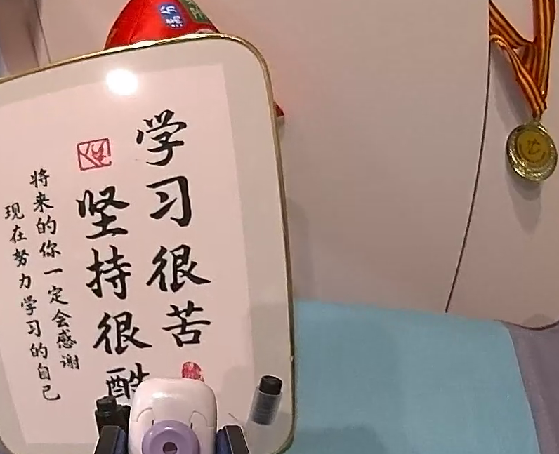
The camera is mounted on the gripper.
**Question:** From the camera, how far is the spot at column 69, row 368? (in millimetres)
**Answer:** 214 mm.

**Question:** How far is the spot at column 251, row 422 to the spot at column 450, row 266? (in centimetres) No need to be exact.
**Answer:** 40 cm.

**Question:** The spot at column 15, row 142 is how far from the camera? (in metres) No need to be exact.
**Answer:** 0.20 m.

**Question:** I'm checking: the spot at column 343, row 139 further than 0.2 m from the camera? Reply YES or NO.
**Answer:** YES.

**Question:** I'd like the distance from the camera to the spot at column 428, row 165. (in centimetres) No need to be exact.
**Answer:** 48 cm.

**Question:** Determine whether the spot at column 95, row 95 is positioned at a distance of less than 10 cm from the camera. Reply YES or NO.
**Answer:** NO.

